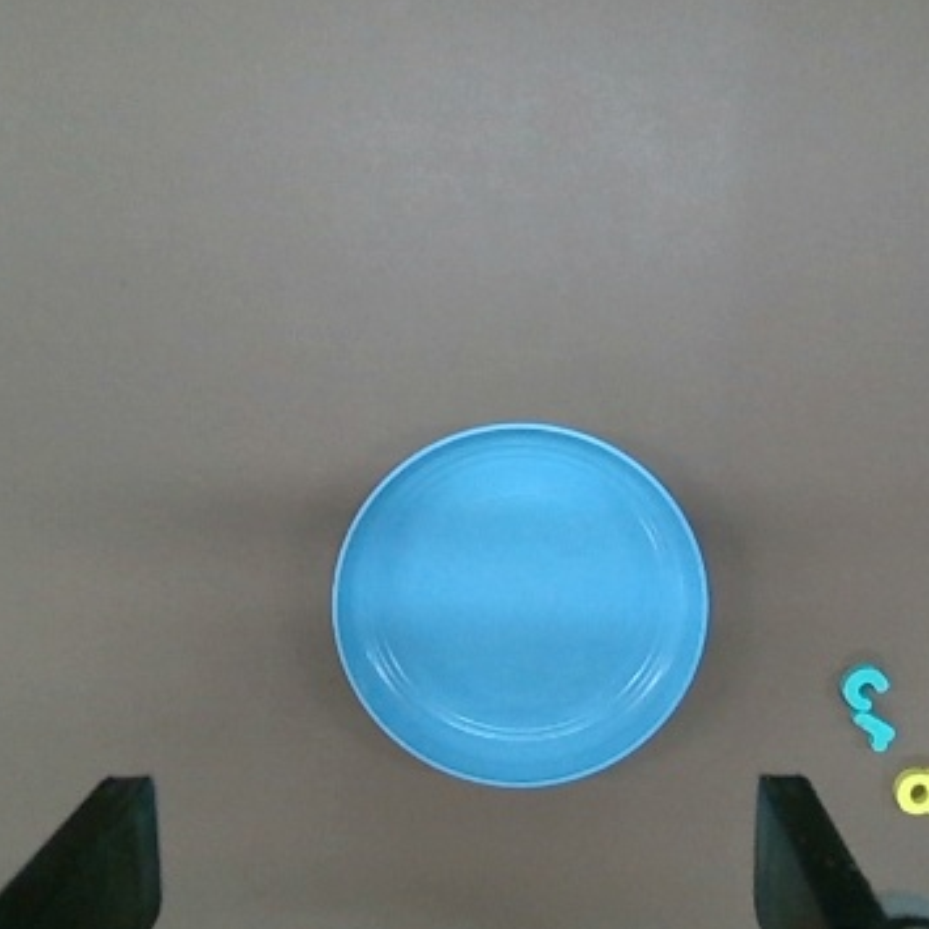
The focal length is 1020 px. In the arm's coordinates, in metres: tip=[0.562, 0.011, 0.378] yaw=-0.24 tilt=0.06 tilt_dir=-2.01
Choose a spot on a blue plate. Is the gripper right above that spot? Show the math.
Blue plate: at (519, 574)
Spot straight below the gripper: (512, 432)
Error right in the picture ~ 0.003 m
Error up in the picture ~ -0.082 m
Picture right, in the arm's axes = (cos(yaw), sin(yaw)) = (cos(-0.24), sin(-0.24)) = (0.971, -0.238)
Picture up, in the arm's axes = (-sin(yaw), cos(yaw)) = (0.238, 0.971)
Move = error right * picture right + error up * picture up = 0.003 * (0.971, -0.238) + (-0.082) * (0.238, 0.971) = (-0.017, -0.080) m
Target = tip + move = (0.562, 0.011) + (-0.017, -0.080) = (0.545, -0.069) m
Distance to move = sqrt((-0.017)**2 + (-0.080)**2) = 0.082 m
Lined up (within 0.02 m)? 0.082 >= 0.02, so no
